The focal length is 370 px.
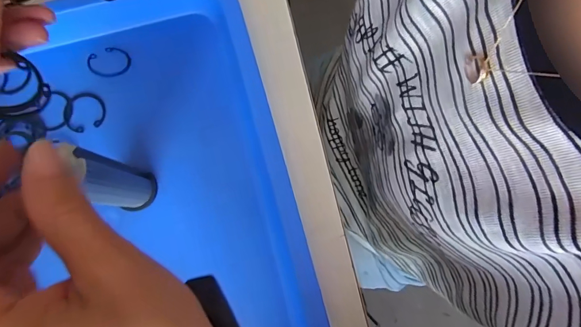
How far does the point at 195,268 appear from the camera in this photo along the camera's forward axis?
29.1 centimetres

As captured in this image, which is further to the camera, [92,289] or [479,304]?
[479,304]

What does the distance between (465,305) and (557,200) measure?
0.154 m

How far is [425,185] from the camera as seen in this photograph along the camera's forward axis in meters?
0.255

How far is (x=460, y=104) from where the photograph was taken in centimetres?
21.5

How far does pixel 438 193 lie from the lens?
0.247m

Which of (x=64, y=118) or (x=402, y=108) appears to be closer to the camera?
(x=402, y=108)

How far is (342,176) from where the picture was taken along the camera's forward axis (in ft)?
1.360

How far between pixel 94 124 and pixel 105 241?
0.729 feet

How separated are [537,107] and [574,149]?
0.023 meters

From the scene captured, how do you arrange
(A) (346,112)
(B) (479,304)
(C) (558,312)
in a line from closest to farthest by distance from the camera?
1. (C) (558,312)
2. (B) (479,304)
3. (A) (346,112)

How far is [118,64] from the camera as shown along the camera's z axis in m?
0.307

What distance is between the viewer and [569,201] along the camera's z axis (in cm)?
17.8

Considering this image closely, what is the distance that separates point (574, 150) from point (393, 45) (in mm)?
125

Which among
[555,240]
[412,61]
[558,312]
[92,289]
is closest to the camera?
[92,289]

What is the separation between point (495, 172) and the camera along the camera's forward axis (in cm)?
20.8

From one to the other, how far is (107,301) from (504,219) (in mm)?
191

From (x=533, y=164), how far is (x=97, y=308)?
19.7cm

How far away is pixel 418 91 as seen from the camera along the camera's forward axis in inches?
9.74

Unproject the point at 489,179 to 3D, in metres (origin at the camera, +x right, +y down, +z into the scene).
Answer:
(0.107, 0.007, 0.212)

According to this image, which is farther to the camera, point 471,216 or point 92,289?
point 471,216

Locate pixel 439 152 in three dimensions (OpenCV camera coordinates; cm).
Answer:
(9.2, -0.8, 24.1)

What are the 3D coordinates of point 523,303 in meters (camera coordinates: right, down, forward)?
(0.133, 0.079, 0.234)
